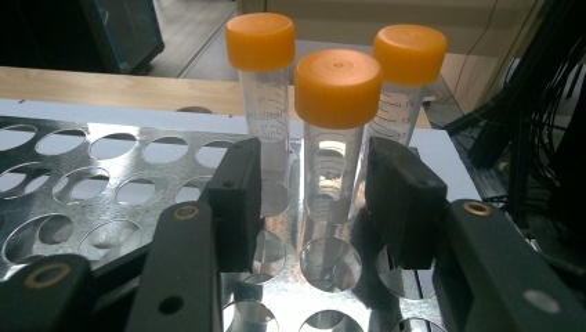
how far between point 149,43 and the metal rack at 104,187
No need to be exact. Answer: Roughly 189 cm
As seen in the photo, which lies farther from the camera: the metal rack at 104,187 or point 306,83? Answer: The metal rack at 104,187
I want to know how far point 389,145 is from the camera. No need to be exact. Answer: Roughly 9 cm
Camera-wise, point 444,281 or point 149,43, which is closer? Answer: Point 444,281
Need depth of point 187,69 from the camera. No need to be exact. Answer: Roughly 183 cm
